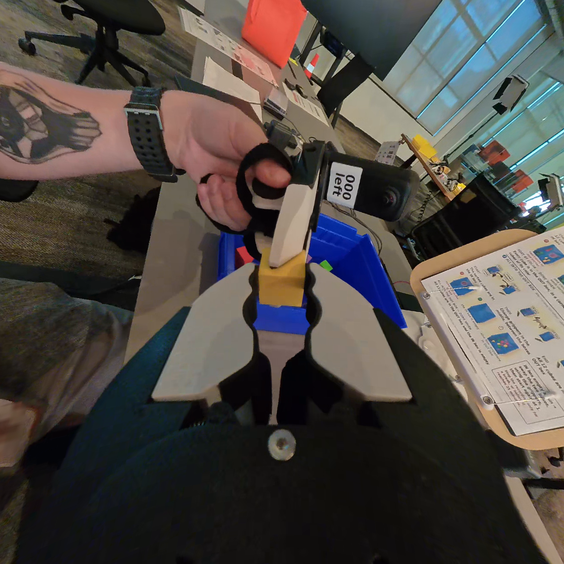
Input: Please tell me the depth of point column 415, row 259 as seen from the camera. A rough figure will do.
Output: 107 in
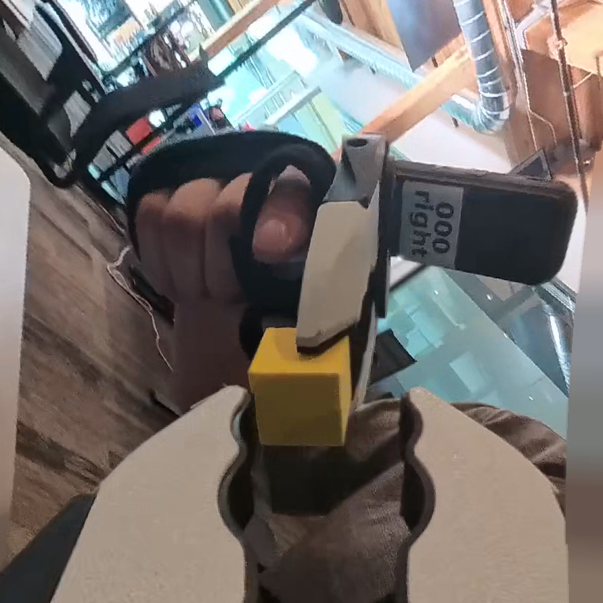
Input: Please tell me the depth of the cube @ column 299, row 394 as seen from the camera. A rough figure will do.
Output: 6 in
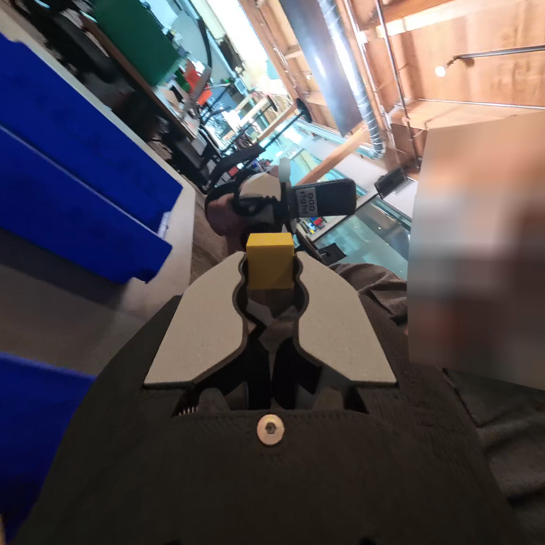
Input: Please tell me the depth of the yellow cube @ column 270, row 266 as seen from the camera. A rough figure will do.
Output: 5 in
